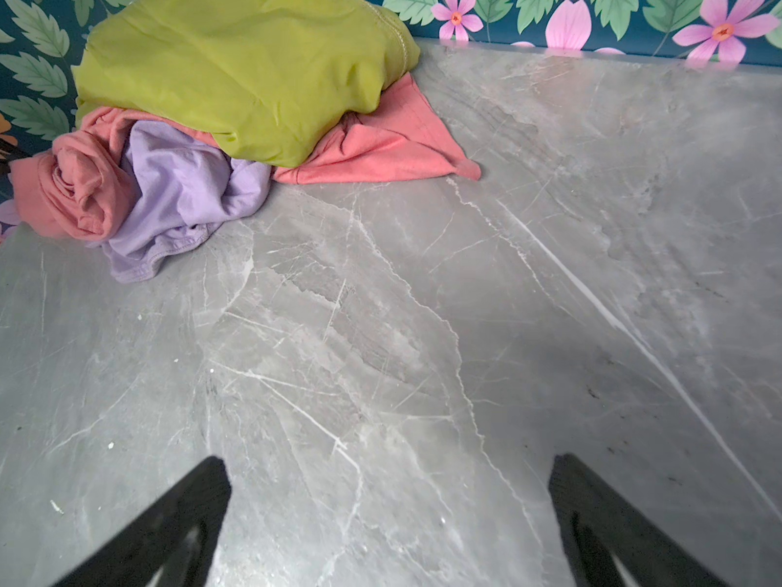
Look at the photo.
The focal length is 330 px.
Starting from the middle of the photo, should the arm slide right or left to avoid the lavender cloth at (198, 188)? right
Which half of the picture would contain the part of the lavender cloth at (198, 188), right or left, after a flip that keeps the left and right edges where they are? left
